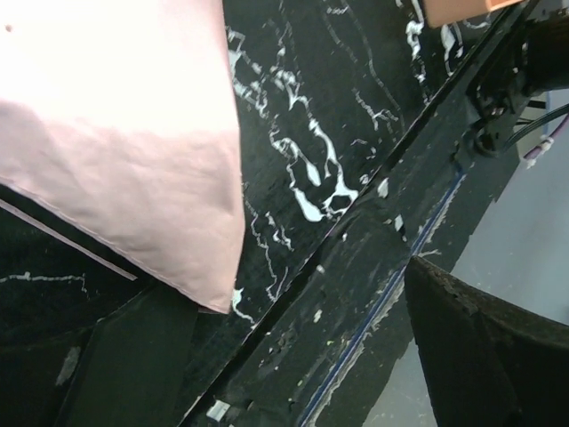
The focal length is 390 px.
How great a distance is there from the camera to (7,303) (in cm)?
13.9

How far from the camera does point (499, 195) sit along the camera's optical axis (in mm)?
358

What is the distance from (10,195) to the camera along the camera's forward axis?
0.447 ft

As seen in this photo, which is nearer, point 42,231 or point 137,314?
point 137,314

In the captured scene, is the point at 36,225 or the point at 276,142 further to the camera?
the point at 276,142

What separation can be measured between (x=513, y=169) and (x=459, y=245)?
117 mm

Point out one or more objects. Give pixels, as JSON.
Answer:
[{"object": "umbrella", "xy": [97, 133]}]

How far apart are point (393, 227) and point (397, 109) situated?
0.080 metres

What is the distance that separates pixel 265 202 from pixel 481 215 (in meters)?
0.237

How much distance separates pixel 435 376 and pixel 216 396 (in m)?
0.123

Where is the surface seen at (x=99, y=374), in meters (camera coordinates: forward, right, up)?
(0.080, -0.038, -0.033)

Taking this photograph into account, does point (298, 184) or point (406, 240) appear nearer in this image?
point (298, 184)

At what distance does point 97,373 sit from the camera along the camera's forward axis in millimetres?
79

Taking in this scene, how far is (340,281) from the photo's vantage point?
24.1 cm

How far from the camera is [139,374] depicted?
0.099 m

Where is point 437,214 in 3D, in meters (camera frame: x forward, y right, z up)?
(0.297, 0.121, -0.001)

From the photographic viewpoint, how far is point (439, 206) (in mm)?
297

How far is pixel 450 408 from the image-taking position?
0.331 feet
